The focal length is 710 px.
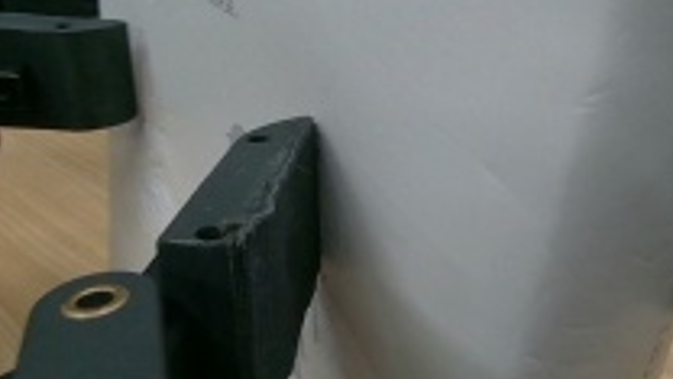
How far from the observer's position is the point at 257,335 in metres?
0.074

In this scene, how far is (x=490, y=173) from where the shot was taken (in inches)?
2.84

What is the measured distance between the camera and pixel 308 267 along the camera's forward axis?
0.093 metres

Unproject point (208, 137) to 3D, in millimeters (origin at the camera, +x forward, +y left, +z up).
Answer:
(136, 23, 10)

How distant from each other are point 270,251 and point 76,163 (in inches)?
13.26

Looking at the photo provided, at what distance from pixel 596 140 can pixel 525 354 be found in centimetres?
2.4

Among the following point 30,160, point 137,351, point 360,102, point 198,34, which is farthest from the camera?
point 30,160

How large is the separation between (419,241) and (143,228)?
11.0cm

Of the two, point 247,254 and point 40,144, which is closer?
point 247,254

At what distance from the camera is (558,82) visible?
0.209ft

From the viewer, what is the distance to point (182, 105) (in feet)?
0.485

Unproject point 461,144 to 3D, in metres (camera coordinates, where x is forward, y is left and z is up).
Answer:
(0.075, -0.014, 0.005)

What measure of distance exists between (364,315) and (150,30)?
0.321 feet

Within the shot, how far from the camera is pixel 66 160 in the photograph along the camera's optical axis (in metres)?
0.396

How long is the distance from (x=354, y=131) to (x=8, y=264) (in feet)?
0.927

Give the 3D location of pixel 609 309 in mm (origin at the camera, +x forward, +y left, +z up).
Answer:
(70, -28, -12)

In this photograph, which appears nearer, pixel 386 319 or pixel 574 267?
pixel 574 267

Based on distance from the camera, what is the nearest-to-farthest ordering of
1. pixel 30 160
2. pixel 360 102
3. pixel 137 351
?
1. pixel 137 351
2. pixel 360 102
3. pixel 30 160

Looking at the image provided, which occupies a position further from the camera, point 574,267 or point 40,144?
point 40,144

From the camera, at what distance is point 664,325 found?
0.075m

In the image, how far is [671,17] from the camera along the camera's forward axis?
58mm

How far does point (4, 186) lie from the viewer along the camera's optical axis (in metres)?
0.385

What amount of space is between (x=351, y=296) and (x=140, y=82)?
0.318 ft
